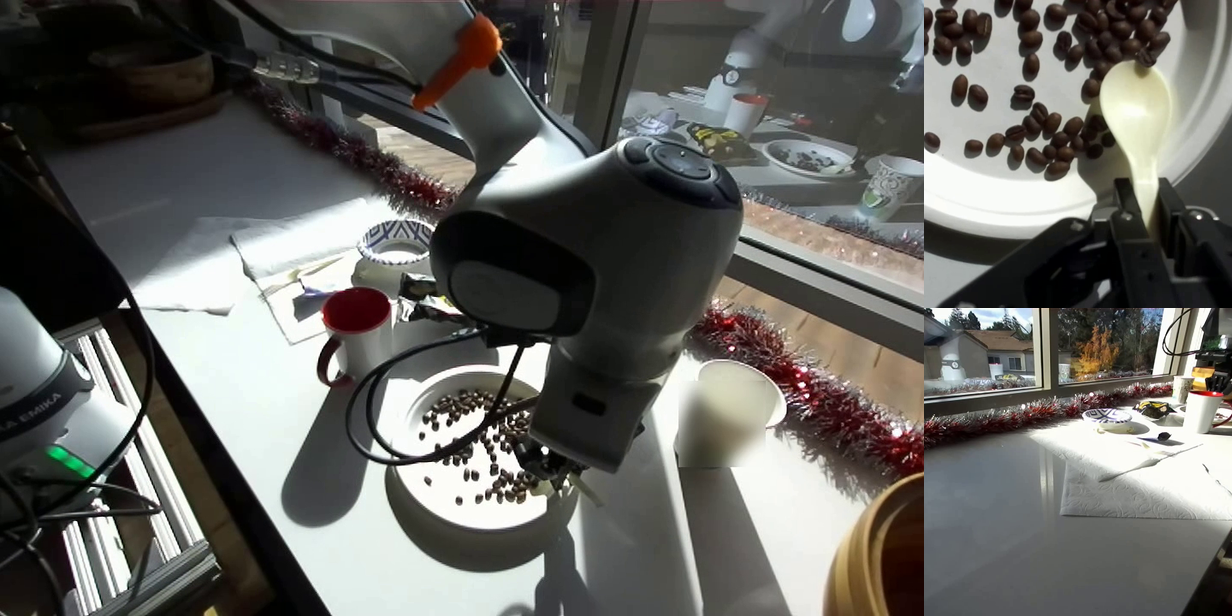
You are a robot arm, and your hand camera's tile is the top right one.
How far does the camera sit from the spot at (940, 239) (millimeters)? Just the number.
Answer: 209
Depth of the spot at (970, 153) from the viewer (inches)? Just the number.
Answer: 7.5
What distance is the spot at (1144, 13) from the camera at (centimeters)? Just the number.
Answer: 17.0
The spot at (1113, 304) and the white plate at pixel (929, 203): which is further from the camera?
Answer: white plate at pixel (929, 203)
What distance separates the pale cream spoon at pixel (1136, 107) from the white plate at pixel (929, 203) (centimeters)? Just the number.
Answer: 11.7
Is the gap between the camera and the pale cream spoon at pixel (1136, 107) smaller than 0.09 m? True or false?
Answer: false
